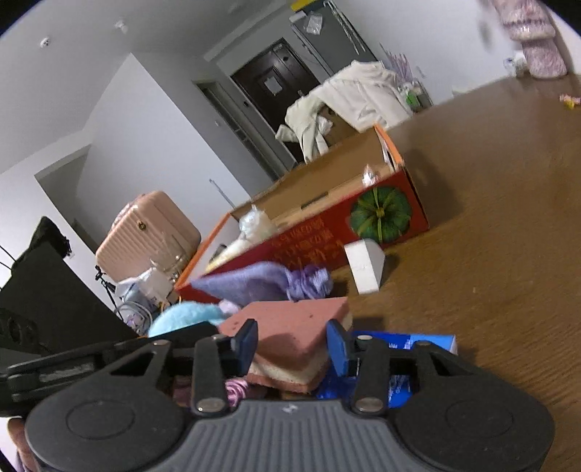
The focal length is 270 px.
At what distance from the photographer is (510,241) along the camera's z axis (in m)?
0.162

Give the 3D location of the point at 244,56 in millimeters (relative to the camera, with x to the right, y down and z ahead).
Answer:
(-849, -3635, 3684)

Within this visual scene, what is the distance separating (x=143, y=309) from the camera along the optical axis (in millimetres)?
626

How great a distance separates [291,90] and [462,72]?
154.97 inches

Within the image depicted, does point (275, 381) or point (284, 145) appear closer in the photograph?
point (275, 381)

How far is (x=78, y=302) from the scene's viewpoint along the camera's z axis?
440 millimetres

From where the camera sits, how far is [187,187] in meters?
2.973

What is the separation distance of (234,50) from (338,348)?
5.257 metres

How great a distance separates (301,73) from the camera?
150.23 inches

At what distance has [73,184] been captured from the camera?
3.055 m

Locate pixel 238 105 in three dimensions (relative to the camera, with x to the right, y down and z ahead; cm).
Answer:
(-89.3, -259.2, 386.7)

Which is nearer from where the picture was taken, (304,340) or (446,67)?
(304,340)

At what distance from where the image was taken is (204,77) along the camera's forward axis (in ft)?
10.651

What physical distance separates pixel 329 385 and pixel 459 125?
46.4cm

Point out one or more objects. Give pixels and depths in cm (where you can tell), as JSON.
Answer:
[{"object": "blue packet", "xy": [410, 343]}, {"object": "pink suitcase", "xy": [149, 236], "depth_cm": 66.6}]

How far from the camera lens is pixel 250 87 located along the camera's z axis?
13.335 feet

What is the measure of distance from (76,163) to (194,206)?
2115 mm

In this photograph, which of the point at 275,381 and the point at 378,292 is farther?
the point at 378,292
